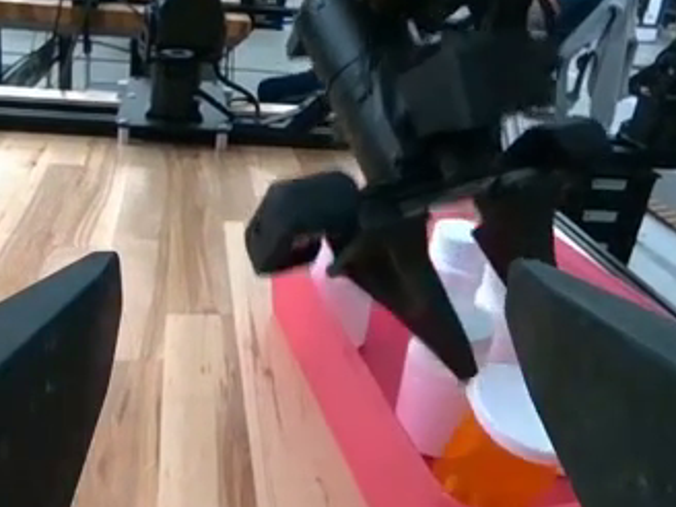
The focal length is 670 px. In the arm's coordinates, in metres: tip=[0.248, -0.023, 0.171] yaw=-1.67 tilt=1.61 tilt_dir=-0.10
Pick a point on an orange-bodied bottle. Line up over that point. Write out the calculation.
Orange-bodied bottle: at (495, 468)
Where the gripper would land: below the picture
Offset right in the picture ≈ 0.094 m
Offset up in the picture ≈ 0.120 m
Picture right, in the arm's axes = (cos(yaw), sin(yaw)) = (cos(-1.67), sin(-1.67)) = (-0.099, -0.995)
Picture up, in the arm's axes = (-sin(yaw), cos(yaw)) = (0.995, -0.099)
Move = offset right × picture right + offset up × picture up = 0.094 × (-0.099, -0.995) + 0.120 × (0.995, -0.099) = (0.110, -0.105) m
Target = tip + move = (0.248, -0.023) + (0.110, -0.105) = (0.358, -0.128) m
Distance to move = √(0.110² + (-0.105)²) = 0.152 m
Lined up before the move (within 0.02 m)? 0.152 ≥ 0.02, so no
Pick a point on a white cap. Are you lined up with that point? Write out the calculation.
White cap: at (499, 398)
Where the gripper would land: below the picture
Offset right in the picture ≈ 0.099 m
Offset up in the picture ≈ 0.140 m
Picture right, in the arm's axes = (cos(yaw), sin(yaw)) = (cos(-1.67), sin(-1.67)) = (-0.099, -0.995)
Picture up, in the arm's axes = (-sin(yaw), cos(yaw)) = (0.995, -0.099)
Move = offset right × picture right + offset up × picture up = 0.099 × (-0.099, -0.995) + 0.140 × (0.995, -0.099) = (0.129, -0.112) m
Target = tip + move = (0.248, -0.023) + (0.129, -0.112) = (0.377, -0.135) m
Distance to move = √(0.129² + (-0.112)²) = 0.171 m
Lined up (within 0.02 m)? 0.171 ≥ 0.02, so no
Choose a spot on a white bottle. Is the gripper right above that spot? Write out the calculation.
White bottle: at (339, 297)
Where the gripper would land: below the picture
Offset right in the picture ≈ 0.039 m
Offset up in the picture ≈ 0.230 m
Picture right, in the arm's axes = (cos(yaw), sin(yaw)) = (cos(-1.67), sin(-1.67)) = (-0.099, -0.995)
Picture up, in the arm's axes = (-sin(yaw), cos(yaw)) = (0.995, -0.099)
Move = offset right × picture right + offset up × picture up = 0.039 × (-0.099, -0.995) + 0.230 × (0.995, -0.099) = (0.225, -0.062) m
Target = tip + move = (0.248, -0.023) + (0.225, -0.062) = (0.473, -0.085) m
Distance to move = √(0.225² + (-0.062)²) = 0.233 m
Lined up (within 0.02 m)? 0.233 ≥ 0.02, so no
